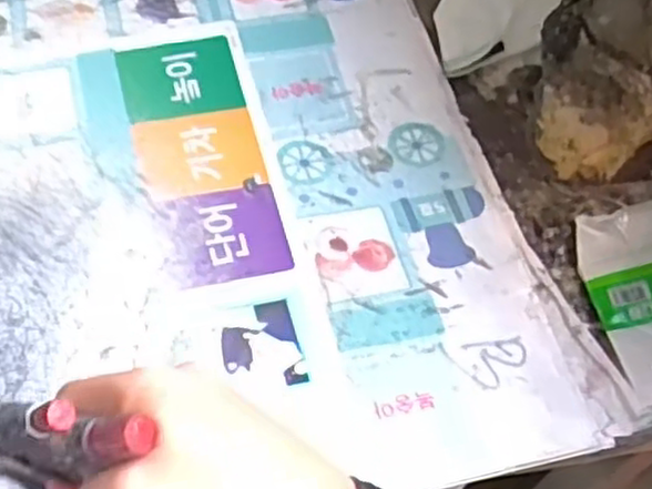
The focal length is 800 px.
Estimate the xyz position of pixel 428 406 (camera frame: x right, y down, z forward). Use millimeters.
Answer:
(61, 97, 476)

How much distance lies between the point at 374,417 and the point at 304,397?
1.69 inches

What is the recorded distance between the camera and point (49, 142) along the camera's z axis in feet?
1.850

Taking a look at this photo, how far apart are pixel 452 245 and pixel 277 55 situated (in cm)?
20.7

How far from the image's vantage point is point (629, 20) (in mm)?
501

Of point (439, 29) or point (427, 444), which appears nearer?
point (427, 444)

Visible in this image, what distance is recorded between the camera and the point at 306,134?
0.590 meters

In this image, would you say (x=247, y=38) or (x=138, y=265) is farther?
(x=247, y=38)

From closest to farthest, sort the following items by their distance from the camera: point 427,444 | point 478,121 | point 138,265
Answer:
point 427,444
point 138,265
point 478,121

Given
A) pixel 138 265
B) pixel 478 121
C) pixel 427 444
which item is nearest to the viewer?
pixel 427 444

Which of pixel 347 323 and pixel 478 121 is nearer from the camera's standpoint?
pixel 347 323

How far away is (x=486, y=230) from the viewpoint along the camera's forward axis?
1.805 ft

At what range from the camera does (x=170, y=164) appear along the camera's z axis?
56.1cm

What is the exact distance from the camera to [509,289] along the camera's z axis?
527 mm

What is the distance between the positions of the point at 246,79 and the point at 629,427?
0.360 meters

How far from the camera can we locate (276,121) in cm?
59.3

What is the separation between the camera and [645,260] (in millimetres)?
524

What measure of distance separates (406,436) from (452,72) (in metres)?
0.296

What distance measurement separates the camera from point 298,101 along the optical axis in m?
0.607

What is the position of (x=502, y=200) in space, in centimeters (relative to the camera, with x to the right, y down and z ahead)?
(12.2, -3.0, 56.6)

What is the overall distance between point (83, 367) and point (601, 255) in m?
0.337

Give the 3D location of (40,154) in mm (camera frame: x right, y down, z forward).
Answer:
(-199, -62, 557)

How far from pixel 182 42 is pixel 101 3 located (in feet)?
0.259
